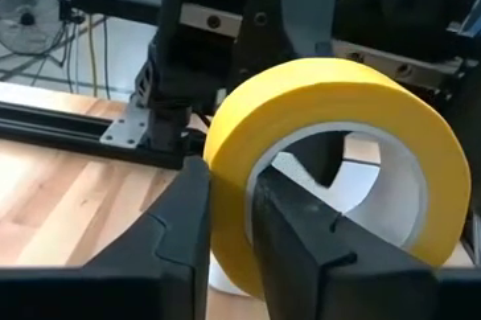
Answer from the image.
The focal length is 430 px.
Operator: To aim at the yellow tape roll, must I shift up or down in what my camera sees?
Robot: up
Operator: How far must the arm move sideways so the gripper is aligned with the yellow tape roll? Give it in millimeters. No need to be exact. Leave out the unit. Positive means right.
Robot: 18
